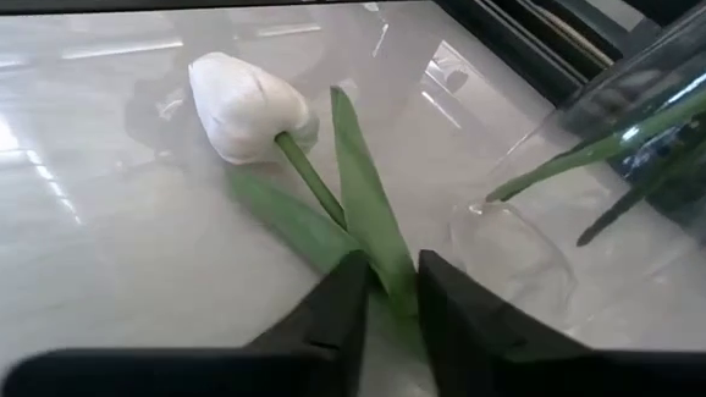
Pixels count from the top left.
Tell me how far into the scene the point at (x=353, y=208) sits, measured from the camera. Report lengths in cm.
11.7 cm.
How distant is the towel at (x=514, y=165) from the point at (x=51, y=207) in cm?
The camera can't see the towel from here.
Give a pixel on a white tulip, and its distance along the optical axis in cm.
(x=248, y=103), 11.2 cm
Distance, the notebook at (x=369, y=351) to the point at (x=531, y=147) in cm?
This photo doesn't show any notebook.
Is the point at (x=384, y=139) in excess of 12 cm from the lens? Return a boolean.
True
